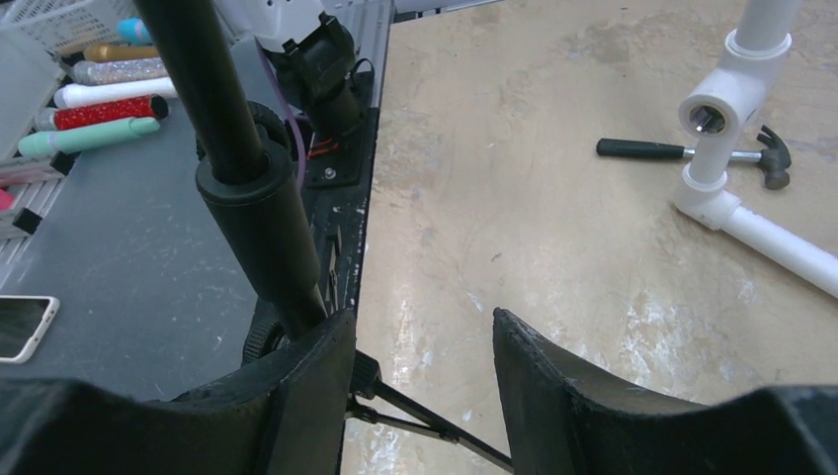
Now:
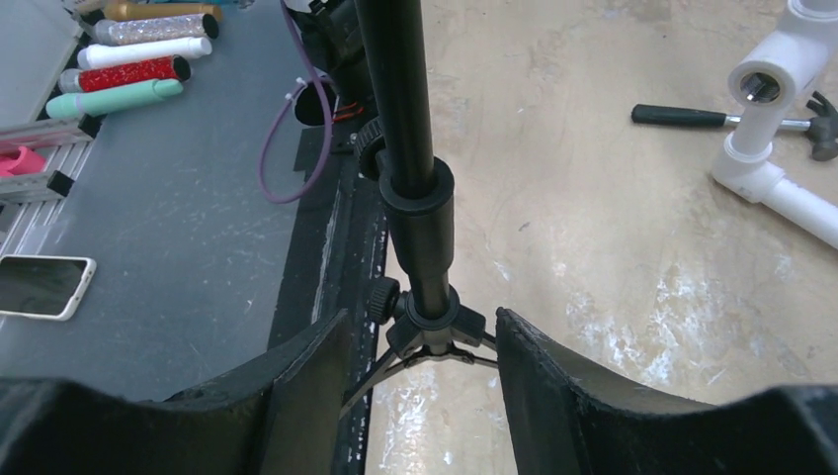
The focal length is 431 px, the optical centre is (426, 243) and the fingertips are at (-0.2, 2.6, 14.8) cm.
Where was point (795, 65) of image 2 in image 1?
[736, 99]
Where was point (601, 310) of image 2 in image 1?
[573, 338]
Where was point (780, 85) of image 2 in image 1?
[724, 117]
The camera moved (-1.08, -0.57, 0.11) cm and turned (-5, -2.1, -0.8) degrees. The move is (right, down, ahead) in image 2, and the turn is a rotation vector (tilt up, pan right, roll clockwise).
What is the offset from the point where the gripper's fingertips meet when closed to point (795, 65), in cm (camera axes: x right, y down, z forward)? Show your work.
In image 1: (736, 99)
Lens distortion: small
Corrected for the turn = (736, 99) rotated by (5, 2.1, 0.8) degrees = (774, 56)
Parallax in x = 774 - 795 = -21 px
Pixels from centre = 774 - 426 = 348 px
Depth = (focal length × move right - pixels from centre × move ahead) / parallax = (431 × (-1.08) - 348 × 0.11) / (-21) = (-465.48 - 38.28) / (-21) = -503.76 / (-21) = 24.0 cm
Right of the camera ≈ 20.8 cm
Down from the camera ≈ -10.0 cm
From the fingertips = (right, down, depth) - fingertips = (20.8, -10.0, 24.0) - (-0.2, 2.6, 14.8) = (21.0, -12.6, 9.2) cm
Would the fingertips close on that exact spot? no
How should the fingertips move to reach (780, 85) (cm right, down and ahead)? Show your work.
In image 1: (724, 117)
Lens distortion: small
Corrected for the turn = (724, 117) rotated by (5, 2.1, 0.8) degrees = (760, 75)
Parallax in x = 760 - 780 = -20 px
Pixels from centre = 760 - 426 = 334 px
Depth = (focal length × move right - pixels from centre × move ahead) / parallax = (431 × (-1.08) - 334 × 0.11) / (-20) = (-465.48 - 36.74) / (-20) = -502.22 / (-20) = 25.1 cm
Right of the camera ≈ 20.9 cm
Down from the camera ≈ -9.3 cm
From the fingertips = (right, down, depth) - fingertips = (20.9, -9.3, 25.1) - (-0.2, 2.6, 14.8) = (21.1, -11.9, 10.3) cm
Would the fingertips close on that exact spot? no
